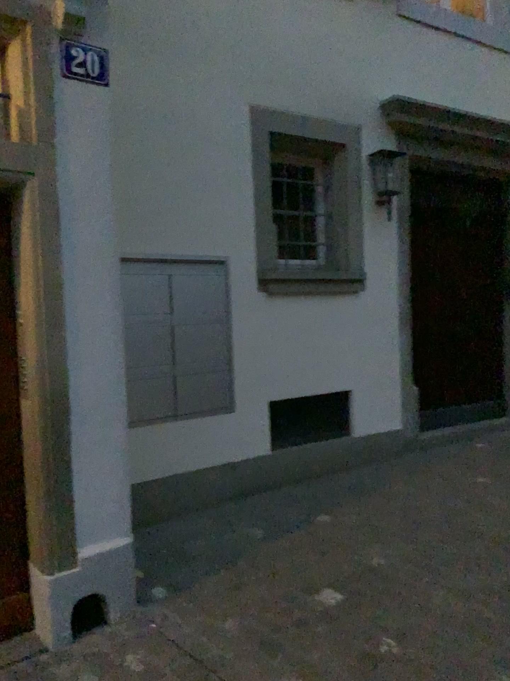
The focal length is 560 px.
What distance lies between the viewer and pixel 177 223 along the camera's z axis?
350 cm

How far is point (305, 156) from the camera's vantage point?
4328mm

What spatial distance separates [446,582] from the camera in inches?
103

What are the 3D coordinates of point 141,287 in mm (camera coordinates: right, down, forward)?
(-681, -275, 3387)

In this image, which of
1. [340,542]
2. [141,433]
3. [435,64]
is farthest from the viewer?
[435,64]

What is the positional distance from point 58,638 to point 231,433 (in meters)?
1.72

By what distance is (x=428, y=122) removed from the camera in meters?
4.48

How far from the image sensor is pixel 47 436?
90.5 inches

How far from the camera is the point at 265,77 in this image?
12.7 ft

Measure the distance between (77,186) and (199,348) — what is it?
1.51m

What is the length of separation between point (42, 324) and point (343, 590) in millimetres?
1769

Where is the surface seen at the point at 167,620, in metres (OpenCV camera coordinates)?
(-0.37, 1.22, 2.40)

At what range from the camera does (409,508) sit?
346 centimetres

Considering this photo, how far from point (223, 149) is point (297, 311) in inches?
48.2

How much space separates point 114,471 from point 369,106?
333 centimetres

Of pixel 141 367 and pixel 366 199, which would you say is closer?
pixel 141 367

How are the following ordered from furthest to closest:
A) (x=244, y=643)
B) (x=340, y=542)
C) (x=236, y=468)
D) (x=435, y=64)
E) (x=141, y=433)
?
1. (x=435, y=64)
2. (x=236, y=468)
3. (x=141, y=433)
4. (x=340, y=542)
5. (x=244, y=643)

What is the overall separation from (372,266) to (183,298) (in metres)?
1.68

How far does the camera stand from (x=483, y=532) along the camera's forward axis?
312 cm

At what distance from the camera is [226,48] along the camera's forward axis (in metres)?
3.73

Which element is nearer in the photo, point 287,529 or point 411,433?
point 287,529

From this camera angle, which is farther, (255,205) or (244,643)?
(255,205)

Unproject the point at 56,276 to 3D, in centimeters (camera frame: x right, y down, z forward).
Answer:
(-81, -23, 229)
